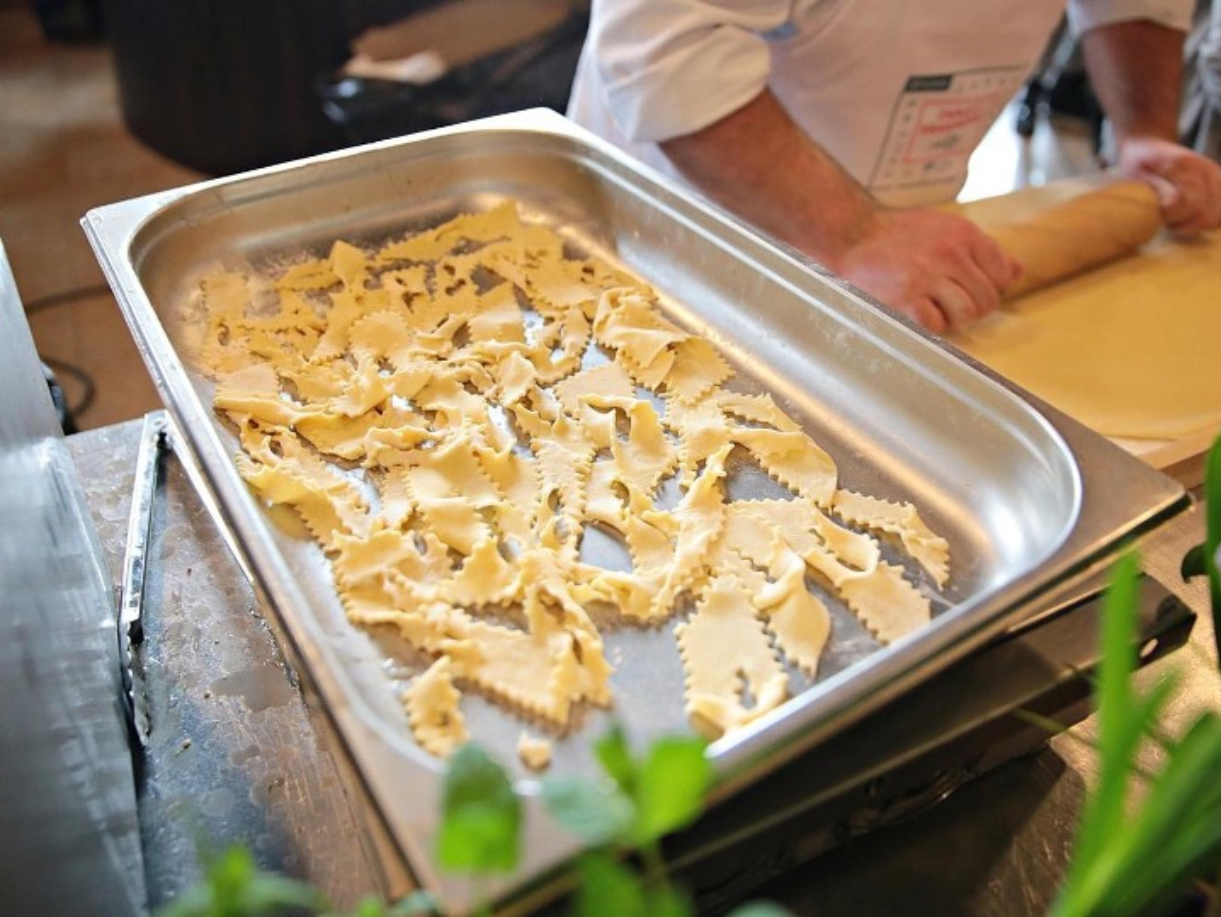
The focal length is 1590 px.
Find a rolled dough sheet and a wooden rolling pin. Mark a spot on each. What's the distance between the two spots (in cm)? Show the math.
Rolled dough sheet: pixel (1147, 334), depth ≈ 168.5 cm
Wooden rolling pin: pixel (1079, 233), depth ≈ 173.0 cm
Gap in the image plane ≈ 12.8 cm
Depth gap = 173.0 - 168.5 = 4.5 cm
Distance = sqrt(gap in the image plane^2 + depth gap^2) = sqrt(12.8^2 + 4.5^2) = 13.6 cm
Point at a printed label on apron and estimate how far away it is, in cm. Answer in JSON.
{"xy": [939, 128], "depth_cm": 180.9}
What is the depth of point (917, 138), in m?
1.80
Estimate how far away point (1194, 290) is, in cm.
177.2
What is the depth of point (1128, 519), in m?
1.11
